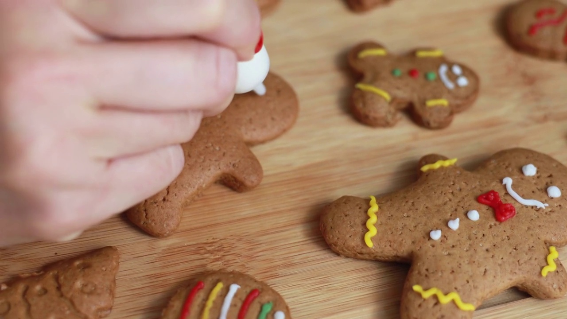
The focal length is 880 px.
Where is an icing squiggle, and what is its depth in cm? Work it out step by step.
Position in the image: (444, 297)
Endpoints: (412, 286), (474, 308)
Size in pixels = √((474 − 412)² + (308 − 286)²) = 66 px
Real size ≈ 2.0 cm
Distance = focal length × real size ÷ size in pixels = 880 × 2.0 ÷ 66 = 26.7 cm
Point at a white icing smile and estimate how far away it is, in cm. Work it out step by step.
Position in the image: (519, 197)
Endpoints: (502, 182), (544, 208)
Size in pixels = √((544 − 502)² + (208 − 182)²) = 49 px
Real size ≈ 1.6 cm
Distance = focal length × real size ÷ size in pixels = 880 × 1.6 ÷ 49 = 28.7 cm
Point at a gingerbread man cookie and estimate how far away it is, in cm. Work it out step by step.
Position in the image: (222, 154)
Endpoints: (143, 229), (291, 88)
Size in pixels = √((291 − 143)² + (229 − 88)²) = 204 px
Real size ≈ 7.0 cm
Distance = focal length × real size ÷ size in pixels = 880 × 7.0 ÷ 204 = 30.2 cm
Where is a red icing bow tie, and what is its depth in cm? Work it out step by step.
Position in the image: (497, 205)
Endpoints: (482, 194), (512, 217)
Size in pixels = √((512 − 482)² + (217 − 194)²) = 38 px
Real size ≈ 1.2 cm
Distance = focal length × real size ÷ size in pixels = 880 × 1.2 ÷ 38 = 27.8 cm
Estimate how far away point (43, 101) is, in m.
0.23
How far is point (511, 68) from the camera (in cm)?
34.0
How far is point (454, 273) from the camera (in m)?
0.27
